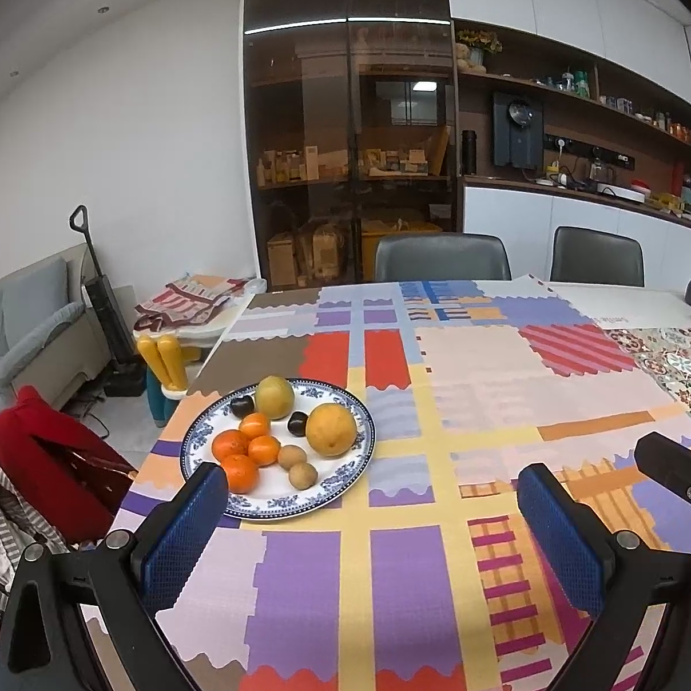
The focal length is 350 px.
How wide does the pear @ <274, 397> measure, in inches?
1.9 inches
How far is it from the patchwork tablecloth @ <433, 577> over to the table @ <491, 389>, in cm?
27.8 centimeters
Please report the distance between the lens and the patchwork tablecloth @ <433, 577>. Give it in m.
0.243 meters
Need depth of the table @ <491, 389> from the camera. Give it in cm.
45.8 centimeters
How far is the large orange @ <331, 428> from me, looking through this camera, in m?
0.341 meters
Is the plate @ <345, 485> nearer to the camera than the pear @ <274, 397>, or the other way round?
the plate
